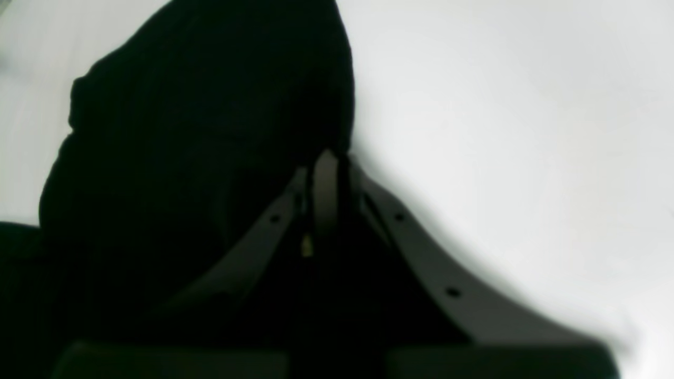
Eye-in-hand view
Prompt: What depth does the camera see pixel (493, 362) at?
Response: roughly 1.5 inches

